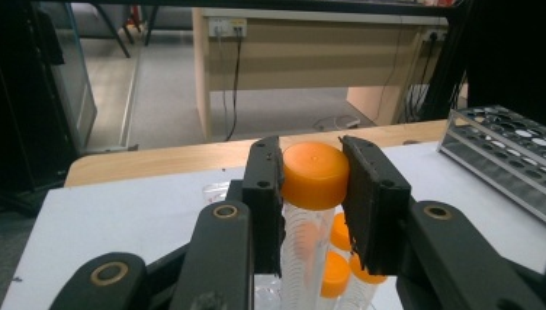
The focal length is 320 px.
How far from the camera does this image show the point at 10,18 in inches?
39.99

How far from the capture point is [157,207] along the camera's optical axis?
0.353 metres

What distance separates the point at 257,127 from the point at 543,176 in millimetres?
1703

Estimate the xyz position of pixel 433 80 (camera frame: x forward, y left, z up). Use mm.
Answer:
(1491, -767, 354)

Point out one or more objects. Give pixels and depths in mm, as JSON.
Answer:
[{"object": "orange-capped tube", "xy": [314, 175], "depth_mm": 94}]

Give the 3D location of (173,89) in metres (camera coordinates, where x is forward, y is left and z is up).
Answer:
(2.450, 0.767, 0.505)

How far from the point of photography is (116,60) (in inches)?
117.09

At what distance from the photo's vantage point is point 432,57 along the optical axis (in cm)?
175.4

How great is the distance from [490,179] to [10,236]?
146.4 centimetres

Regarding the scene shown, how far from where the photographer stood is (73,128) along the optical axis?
53.73 inches

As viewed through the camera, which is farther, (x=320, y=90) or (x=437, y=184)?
(x=320, y=90)

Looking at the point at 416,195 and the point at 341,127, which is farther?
the point at 341,127

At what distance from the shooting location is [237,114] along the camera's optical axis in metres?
2.147

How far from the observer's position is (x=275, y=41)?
152.1cm

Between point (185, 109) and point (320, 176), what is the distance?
217.8cm

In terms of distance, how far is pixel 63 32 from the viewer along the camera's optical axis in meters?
1.349

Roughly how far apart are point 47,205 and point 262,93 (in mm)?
2218

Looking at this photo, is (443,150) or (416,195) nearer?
(416,195)
